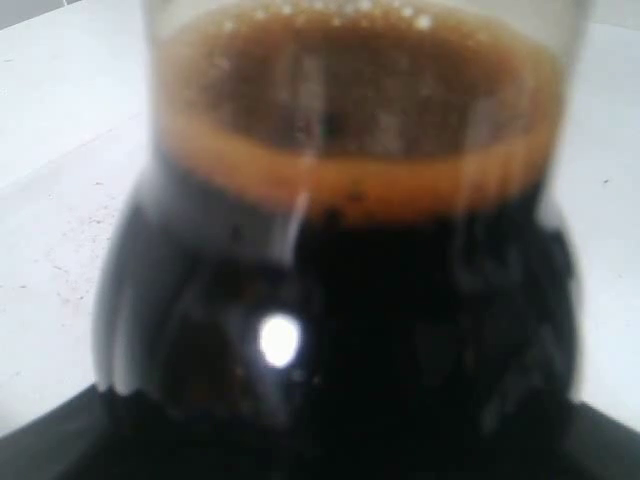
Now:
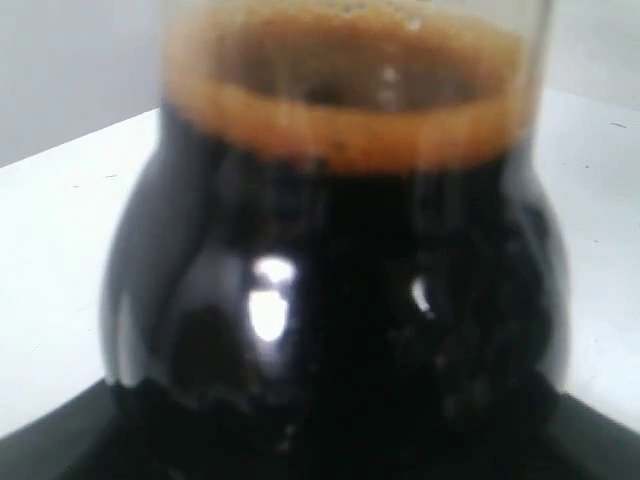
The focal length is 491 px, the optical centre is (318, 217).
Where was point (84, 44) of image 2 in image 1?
out of view
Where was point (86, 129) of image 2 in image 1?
out of view
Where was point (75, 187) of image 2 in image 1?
out of view
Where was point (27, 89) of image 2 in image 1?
out of view
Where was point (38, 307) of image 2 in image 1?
out of view
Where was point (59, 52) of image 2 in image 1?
out of view
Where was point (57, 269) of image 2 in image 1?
out of view
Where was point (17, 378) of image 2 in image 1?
out of view
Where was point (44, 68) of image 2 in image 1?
out of view
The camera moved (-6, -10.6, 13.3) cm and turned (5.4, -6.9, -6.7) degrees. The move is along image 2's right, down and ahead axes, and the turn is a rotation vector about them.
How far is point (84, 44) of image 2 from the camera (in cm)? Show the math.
Match in image 1: out of view, so can't triangulate
Depth by eye ≈ 41.6 cm
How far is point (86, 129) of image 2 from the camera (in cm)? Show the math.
Match in image 1: out of view, so can't triangulate
Depth by eye ≈ 43.9 cm
